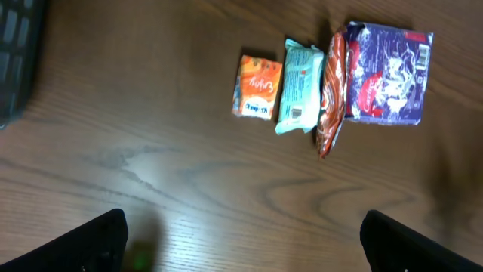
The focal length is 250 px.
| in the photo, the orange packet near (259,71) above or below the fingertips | Above. |
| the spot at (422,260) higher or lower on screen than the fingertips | Lower. |
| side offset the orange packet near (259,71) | Right by 0.8 inches. |
